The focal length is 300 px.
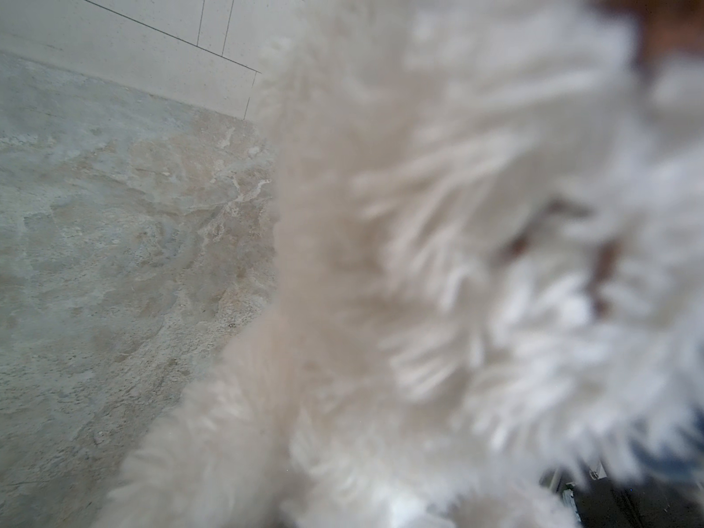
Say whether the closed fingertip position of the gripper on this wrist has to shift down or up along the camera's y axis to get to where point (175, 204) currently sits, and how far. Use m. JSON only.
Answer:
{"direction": "up", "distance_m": 0.120}

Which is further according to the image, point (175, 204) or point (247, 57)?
point (247, 57)

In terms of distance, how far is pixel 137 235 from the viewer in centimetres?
30.8

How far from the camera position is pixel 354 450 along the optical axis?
64 mm

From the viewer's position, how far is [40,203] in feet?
0.916

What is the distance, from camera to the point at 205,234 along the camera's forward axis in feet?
1.156

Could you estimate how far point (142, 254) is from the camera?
29.7cm

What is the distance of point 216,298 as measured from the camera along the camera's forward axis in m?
0.308

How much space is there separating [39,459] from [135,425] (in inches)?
1.88

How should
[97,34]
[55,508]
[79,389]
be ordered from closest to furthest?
[55,508]
[79,389]
[97,34]

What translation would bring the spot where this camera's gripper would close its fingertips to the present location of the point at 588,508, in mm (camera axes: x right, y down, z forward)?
(300, 235, 255)

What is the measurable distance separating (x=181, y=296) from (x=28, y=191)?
0.517 ft

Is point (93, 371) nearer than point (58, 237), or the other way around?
point (93, 371)

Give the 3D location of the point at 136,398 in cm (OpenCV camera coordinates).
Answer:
(-16.1, 9.5, 22.2)

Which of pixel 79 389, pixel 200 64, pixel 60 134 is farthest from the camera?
pixel 200 64

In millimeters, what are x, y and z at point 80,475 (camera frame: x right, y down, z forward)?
(-170, 123, 183)

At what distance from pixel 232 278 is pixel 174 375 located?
11.4 cm

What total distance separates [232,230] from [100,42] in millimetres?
311

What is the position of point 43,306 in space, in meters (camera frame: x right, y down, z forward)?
(-0.233, 0.030, 0.231)

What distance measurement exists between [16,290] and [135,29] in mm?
384

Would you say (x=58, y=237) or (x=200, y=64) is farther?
(x=200, y=64)

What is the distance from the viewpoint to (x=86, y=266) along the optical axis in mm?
264

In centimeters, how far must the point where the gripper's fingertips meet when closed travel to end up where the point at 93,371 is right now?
23.3

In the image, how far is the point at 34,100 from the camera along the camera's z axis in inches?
13.77

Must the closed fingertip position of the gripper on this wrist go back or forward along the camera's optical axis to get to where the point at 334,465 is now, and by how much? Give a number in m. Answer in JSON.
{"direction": "back", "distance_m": 0.027}

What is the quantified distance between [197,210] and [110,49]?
10.63 inches

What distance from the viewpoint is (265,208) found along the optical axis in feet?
1.439
